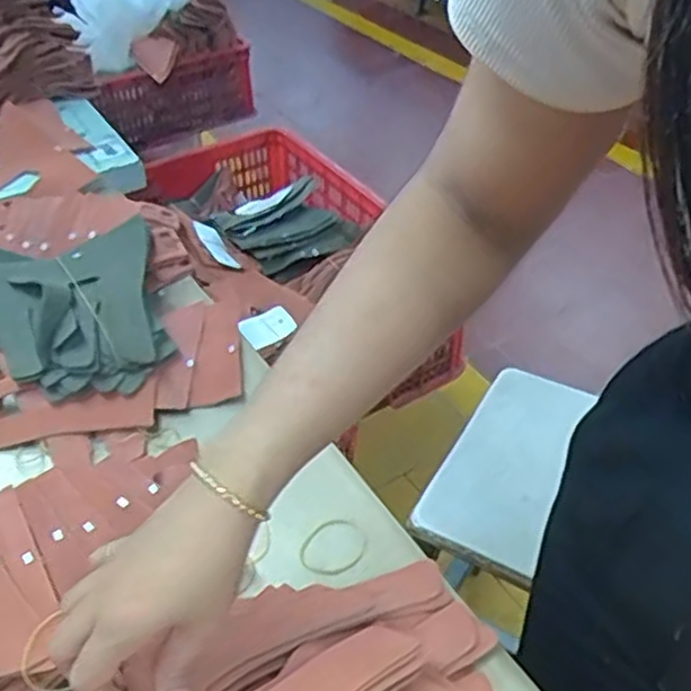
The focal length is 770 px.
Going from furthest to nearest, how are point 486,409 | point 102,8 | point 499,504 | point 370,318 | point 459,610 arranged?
point 102,8 → point 486,409 → point 499,504 → point 459,610 → point 370,318

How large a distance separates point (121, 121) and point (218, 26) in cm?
30.5

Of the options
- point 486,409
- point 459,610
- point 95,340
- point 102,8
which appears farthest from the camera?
point 102,8

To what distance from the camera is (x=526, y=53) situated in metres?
0.292

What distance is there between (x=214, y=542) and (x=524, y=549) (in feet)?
1.690

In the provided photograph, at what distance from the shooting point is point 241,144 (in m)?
1.393

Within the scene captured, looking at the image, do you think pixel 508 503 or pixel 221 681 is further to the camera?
pixel 508 503

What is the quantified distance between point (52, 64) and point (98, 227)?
0.350 m

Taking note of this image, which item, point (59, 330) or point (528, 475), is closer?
point (59, 330)

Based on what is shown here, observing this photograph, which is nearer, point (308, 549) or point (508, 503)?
point (308, 549)

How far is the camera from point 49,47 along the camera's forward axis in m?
1.014

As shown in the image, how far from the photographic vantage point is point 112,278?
0.736 metres

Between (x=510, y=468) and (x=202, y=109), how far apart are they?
4.202ft

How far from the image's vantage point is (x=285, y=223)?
3.897 feet

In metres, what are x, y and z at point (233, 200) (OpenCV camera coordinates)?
(-0.206, -0.268, 1.408)

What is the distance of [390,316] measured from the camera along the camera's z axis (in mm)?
408

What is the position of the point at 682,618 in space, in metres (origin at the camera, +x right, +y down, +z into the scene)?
(0.174, 0.141, 0.406)

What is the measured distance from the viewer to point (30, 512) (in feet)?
1.725

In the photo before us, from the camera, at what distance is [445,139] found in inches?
15.88

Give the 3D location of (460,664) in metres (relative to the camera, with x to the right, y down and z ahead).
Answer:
(0.072, 0.199, 0.488)

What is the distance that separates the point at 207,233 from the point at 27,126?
0.286 meters

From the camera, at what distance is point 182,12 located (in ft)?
5.257

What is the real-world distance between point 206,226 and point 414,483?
60.5 centimetres
